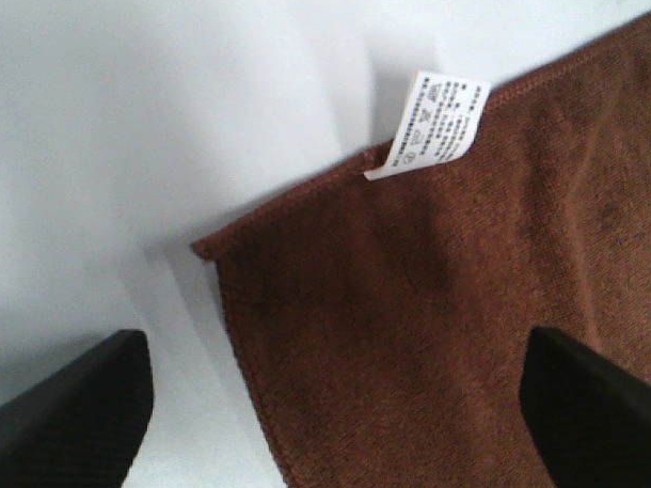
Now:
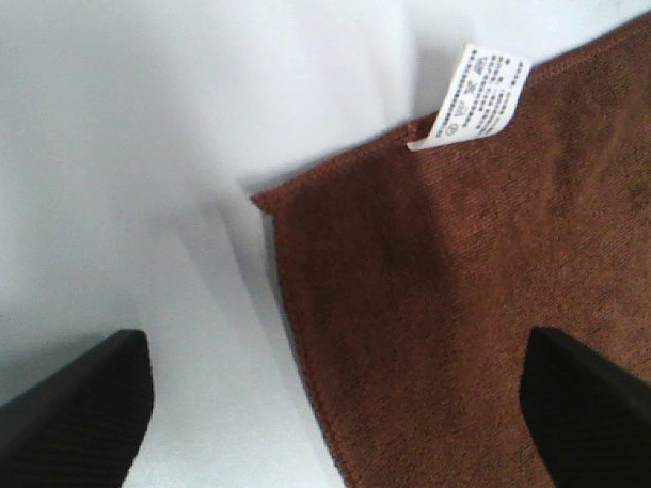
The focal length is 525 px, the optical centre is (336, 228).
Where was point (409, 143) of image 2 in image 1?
moved
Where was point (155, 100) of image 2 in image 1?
[163, 102]
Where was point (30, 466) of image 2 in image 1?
on the gripper
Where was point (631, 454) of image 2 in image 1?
on the gripper
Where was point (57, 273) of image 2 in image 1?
[65, 276]
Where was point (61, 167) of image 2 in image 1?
[70, 169]
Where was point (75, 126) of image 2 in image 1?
[83, 128]
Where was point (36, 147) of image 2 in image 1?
[45, 150]
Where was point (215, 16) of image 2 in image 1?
[223, 18]
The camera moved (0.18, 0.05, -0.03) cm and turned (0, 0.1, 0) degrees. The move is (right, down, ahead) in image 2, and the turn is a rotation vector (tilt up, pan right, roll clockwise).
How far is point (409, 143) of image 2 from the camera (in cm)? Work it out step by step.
Match in image 1: it moved, so can't triangulate
Estimated depth ≈ 15.1 cm
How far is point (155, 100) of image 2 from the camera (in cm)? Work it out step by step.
Match in image 1: (163, 102)
Lens distortion: small
With the camera's turn undone = (163, 102) rotated by (0, -0.1, 0) degrees = (162, 102)
Parallax in x = 162 - 155 = 7 px, too small to triangulate
Estimated depth ≈ 12.4 cm
